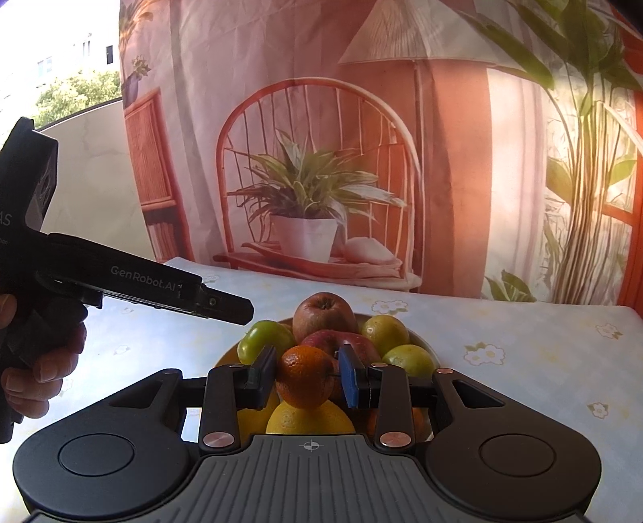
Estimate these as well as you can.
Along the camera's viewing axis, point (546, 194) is 33cm out.
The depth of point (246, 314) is 20cm.
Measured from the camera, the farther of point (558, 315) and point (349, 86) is point (349, 86).
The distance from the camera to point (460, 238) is 43cm.
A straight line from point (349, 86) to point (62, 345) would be 47cm long.
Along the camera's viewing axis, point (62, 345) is 13cm out.
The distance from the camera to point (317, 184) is 49cm.
